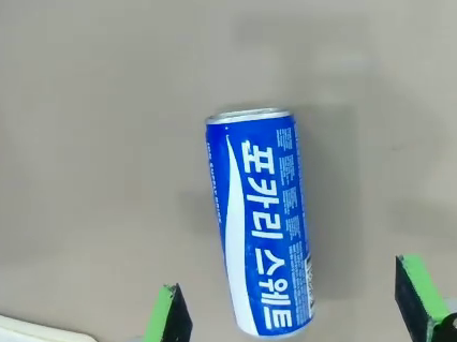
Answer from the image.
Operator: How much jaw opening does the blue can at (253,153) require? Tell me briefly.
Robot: Edge to edge, the blue can at (253,153) spans 0.048 m.
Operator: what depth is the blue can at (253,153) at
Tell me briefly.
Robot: The blue can at (253,153) has a depth from the camera of 0.194 m.
